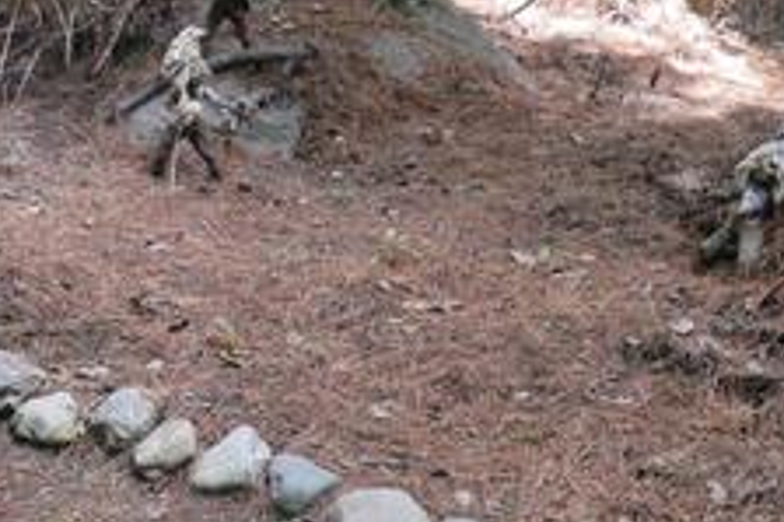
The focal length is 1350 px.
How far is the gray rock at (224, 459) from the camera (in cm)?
313.7
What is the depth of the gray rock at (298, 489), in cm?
304.3
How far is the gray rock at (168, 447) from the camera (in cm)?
319.3
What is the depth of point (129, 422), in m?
3.293
